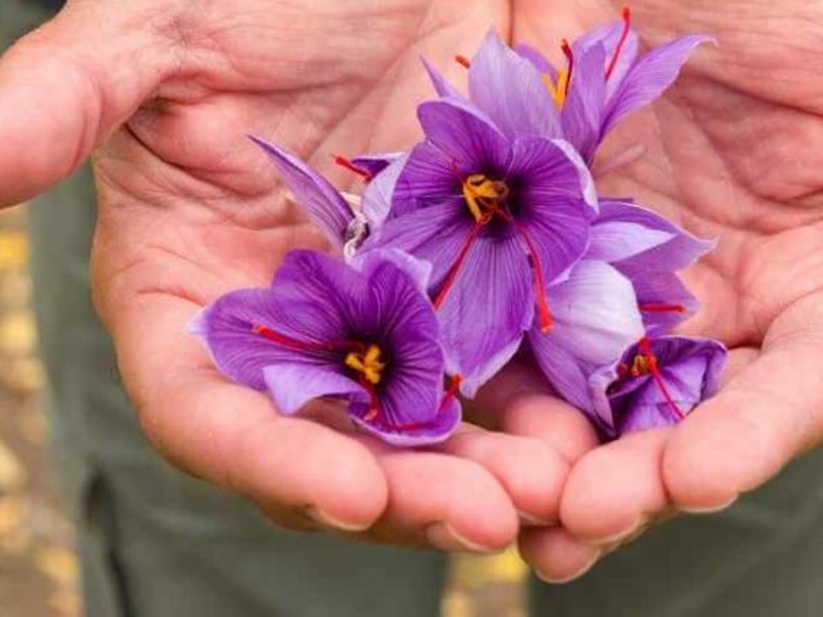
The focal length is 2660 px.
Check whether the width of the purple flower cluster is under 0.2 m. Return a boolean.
true
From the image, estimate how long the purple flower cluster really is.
0.135 m
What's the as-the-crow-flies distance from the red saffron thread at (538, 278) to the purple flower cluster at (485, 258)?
0.025 m
